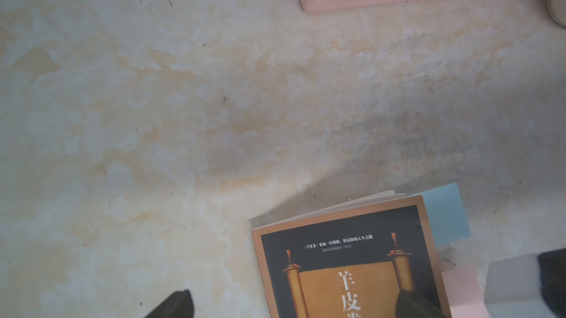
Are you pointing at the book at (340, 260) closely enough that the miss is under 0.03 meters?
no

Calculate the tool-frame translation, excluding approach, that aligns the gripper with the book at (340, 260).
right: 0.044 meters, then down: 0.053 meters

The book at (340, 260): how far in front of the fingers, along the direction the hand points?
~0.064 meters

